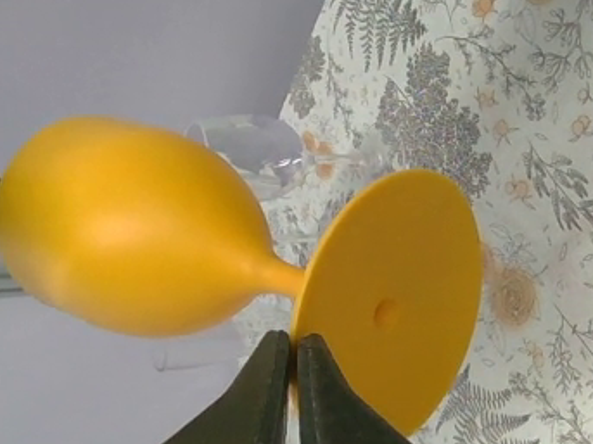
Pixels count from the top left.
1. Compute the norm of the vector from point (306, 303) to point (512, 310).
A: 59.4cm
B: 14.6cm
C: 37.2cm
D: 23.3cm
C
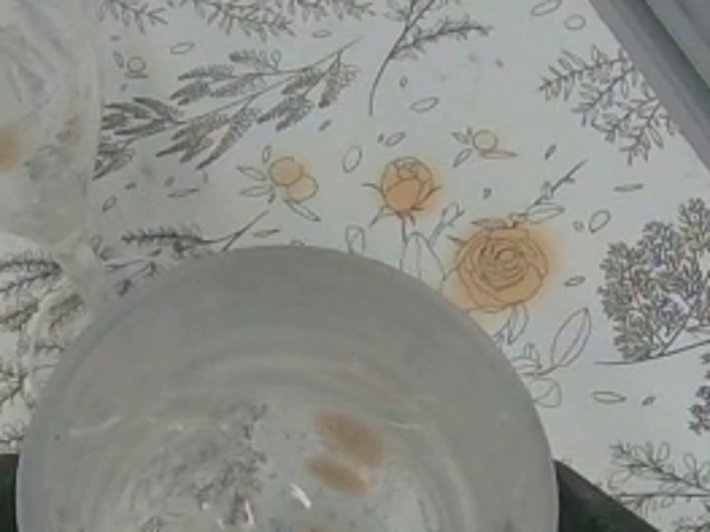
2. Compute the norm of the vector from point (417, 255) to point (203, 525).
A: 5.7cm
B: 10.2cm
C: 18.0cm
C
